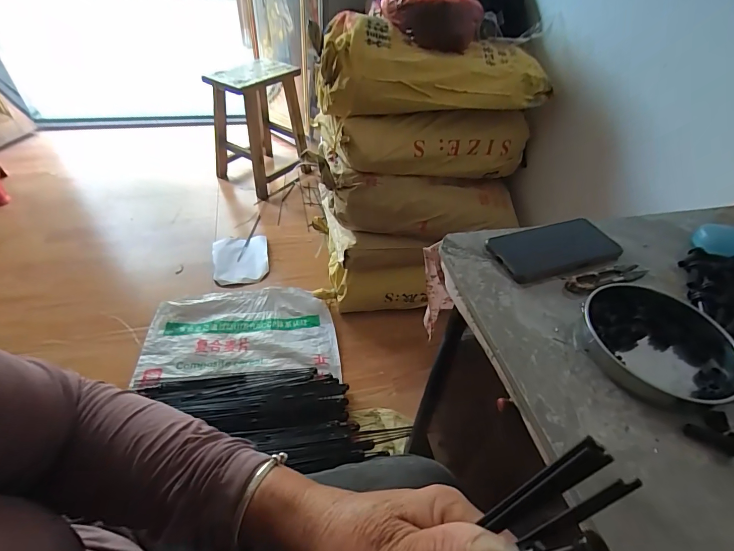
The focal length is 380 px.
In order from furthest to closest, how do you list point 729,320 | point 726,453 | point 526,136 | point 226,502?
point 526,136 → point 729,320 → point 726,453 → point 226,502

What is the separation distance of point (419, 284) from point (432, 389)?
0.73 meters

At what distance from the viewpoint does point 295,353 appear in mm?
1304

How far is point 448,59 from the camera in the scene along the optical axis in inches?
41.84

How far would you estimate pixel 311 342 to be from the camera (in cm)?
133.5

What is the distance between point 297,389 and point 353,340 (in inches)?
10.56

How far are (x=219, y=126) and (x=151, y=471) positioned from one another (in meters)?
2.22

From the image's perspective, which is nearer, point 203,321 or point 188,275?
point 203,321

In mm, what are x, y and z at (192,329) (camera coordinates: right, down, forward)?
(-616, 192, 1360)

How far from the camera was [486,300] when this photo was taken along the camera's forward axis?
43.7 cm

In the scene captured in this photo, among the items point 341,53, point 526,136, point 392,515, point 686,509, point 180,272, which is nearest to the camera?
point 392,515

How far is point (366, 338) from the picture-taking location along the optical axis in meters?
1.38

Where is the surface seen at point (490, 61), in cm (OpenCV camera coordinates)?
(37.7, -65.4, 117.6)

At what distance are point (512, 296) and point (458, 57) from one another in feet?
2.95

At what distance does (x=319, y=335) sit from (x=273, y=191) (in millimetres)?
1093

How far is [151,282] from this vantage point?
1599mm

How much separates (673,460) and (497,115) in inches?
42.03

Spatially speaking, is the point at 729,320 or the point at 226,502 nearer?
the point at 226,502

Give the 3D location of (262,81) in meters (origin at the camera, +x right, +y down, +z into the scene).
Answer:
(-0.513, -0.954, 1.898)

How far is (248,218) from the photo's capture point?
6.703 feet

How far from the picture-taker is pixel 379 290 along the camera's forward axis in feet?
4.60

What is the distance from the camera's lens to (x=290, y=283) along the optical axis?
1548mm
